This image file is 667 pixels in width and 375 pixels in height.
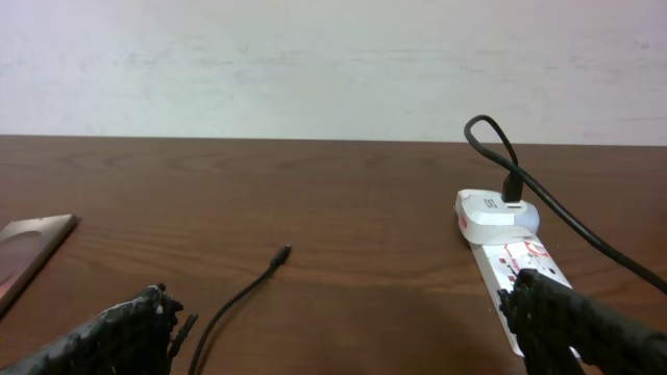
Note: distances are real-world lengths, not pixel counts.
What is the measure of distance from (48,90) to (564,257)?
33.57 inches

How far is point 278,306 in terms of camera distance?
0.980ft

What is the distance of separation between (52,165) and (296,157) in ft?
1.360

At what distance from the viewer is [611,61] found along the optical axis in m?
0.489

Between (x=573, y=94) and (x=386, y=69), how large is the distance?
292 mm

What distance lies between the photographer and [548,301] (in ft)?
0.246

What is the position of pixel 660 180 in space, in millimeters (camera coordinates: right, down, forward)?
(447, -7, 454)

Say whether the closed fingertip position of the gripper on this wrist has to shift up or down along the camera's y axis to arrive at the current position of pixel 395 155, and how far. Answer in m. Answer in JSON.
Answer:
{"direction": "up", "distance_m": 0.084}

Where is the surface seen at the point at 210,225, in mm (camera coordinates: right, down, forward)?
(-145, 47, 405)

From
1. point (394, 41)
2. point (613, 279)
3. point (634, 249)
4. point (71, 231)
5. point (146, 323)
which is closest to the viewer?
point (146, 323)

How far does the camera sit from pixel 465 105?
0.547 m

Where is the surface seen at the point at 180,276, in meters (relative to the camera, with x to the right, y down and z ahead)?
(-0.149, 0.090, 0.334)

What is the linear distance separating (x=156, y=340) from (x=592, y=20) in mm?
619

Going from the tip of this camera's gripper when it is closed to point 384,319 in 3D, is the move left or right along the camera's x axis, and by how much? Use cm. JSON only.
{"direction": "right", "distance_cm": 4.5}

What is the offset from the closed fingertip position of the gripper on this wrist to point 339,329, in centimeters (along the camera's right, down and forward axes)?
(0.7, 8.2, 18.0)

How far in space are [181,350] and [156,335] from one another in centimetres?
21.1

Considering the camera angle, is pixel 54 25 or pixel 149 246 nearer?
pixel 149 246

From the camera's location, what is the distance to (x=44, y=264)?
1.173ft

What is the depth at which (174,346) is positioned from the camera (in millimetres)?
267

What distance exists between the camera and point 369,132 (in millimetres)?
592

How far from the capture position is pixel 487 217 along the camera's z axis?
307mm

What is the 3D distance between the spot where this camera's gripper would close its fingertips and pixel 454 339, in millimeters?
212

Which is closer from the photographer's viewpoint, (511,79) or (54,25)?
(511,79)

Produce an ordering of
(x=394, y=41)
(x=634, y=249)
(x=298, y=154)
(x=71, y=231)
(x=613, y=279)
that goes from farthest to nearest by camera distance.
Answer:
(x=298, y=154)
(x=394, y=41)
(x=71, y=231)
(x=634, y=249)
(x=613, y=279)

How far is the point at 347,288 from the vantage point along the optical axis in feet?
1.027

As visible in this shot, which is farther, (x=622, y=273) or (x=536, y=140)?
(x=536, y=140)

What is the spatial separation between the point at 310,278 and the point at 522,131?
447 mm
